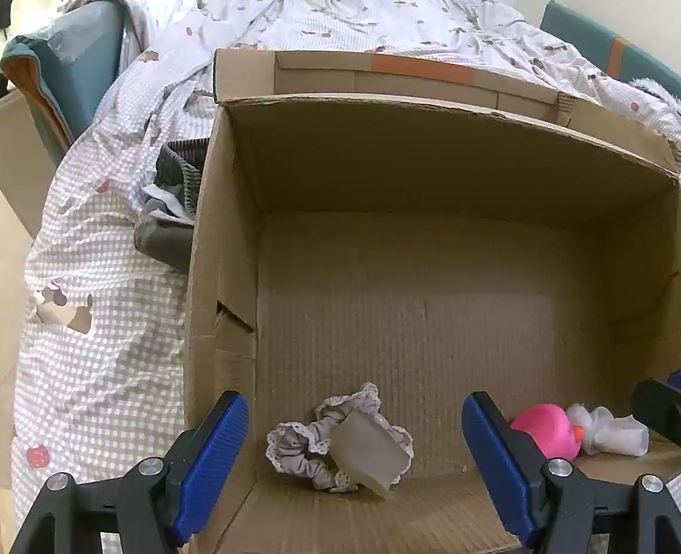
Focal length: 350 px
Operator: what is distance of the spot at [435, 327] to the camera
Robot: 8.4 inches
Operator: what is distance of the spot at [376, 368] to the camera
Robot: 8.0 inches
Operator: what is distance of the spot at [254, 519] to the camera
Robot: 4.9 inches
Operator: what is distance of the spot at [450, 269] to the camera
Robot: 8.8 inches
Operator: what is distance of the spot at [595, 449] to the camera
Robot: 6.5 inches
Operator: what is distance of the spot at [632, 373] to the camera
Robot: 7.5 inches
